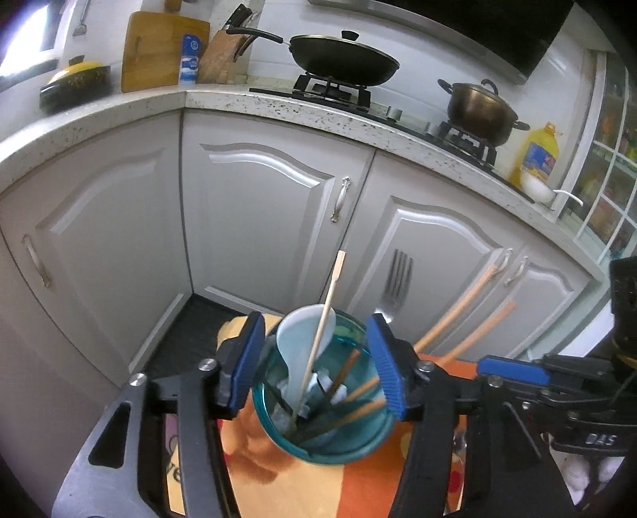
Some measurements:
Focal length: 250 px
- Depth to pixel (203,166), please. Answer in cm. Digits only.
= 52.4
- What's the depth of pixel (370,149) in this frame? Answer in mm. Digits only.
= 429
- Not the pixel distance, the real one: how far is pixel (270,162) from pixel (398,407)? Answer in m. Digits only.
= 0.513
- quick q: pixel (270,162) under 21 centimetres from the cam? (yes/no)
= No.
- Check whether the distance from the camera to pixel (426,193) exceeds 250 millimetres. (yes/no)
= Yes.
